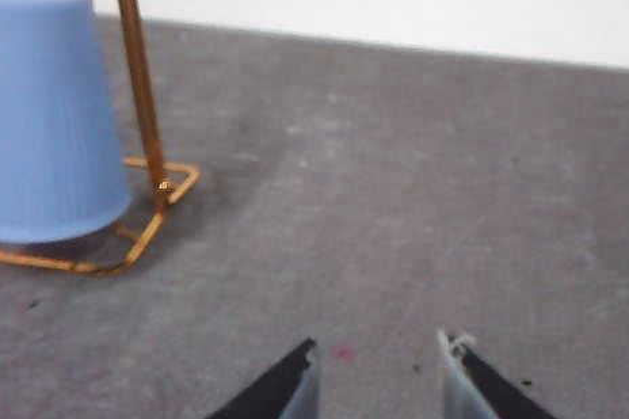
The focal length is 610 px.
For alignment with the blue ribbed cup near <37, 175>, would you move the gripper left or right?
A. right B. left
B.
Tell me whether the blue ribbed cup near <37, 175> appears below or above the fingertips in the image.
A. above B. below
A.
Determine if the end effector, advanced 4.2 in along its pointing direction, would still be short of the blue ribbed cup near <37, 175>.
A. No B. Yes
B.
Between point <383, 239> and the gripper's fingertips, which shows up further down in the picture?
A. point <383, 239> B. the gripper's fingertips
B.
